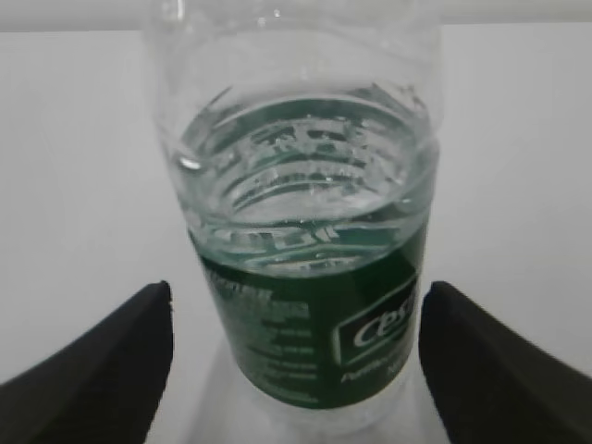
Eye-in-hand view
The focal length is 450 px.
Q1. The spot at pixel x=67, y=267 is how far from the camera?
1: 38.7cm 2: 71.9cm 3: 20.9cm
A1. 3

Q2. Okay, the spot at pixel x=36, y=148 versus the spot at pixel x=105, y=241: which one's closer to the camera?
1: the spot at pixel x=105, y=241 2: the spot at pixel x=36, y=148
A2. 1

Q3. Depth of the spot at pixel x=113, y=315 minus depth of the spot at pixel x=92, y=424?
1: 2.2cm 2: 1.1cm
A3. 1

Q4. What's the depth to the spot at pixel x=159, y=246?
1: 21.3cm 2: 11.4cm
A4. 1

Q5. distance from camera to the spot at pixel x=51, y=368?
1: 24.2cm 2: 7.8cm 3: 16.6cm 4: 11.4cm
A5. 2

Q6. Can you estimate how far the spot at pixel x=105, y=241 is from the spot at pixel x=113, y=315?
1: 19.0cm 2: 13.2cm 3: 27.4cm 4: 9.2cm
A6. 2

